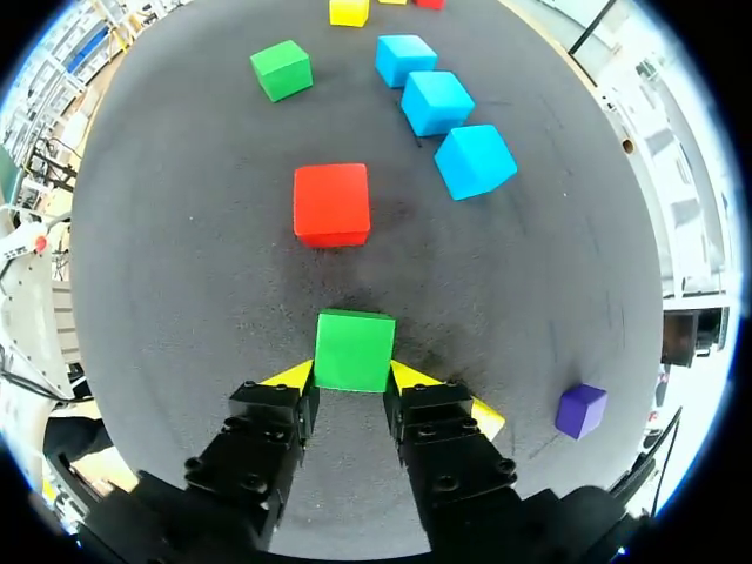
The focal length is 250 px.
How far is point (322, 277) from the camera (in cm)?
11.8
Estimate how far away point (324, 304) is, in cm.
11.7
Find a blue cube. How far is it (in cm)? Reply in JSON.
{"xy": [474, 159], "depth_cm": 9.6}
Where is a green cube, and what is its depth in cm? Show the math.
Pixel: (354, 340)
Edges: (316, 348), (391, 354)
Span in pixels = sqrt((391 - 316)**2 + (354 - 348)**2) = 75 px
Real span ~ 2.7 cm
Distance = focal length * real span / span in pixels = 250 * 2.7 / 75 = 9.0 cm
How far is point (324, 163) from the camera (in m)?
0.123
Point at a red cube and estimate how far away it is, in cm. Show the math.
Pixel: (330, 199)
Edges: (294, 205), (369, 205)
Span in pixels = 369 - 294 = 75 px
Real span ~ 2.9 cm
Distance = focal length * real span / span in pixels = 250 * 2.9 / 75 = 9.7 cm
